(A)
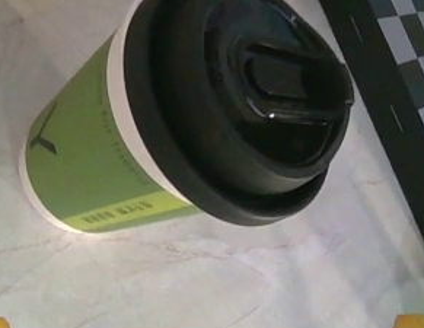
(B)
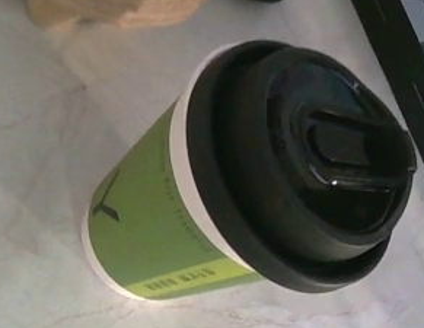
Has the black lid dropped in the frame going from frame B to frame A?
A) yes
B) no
B

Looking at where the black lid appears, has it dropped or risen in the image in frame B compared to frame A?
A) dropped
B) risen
A

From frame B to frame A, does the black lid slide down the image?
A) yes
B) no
B

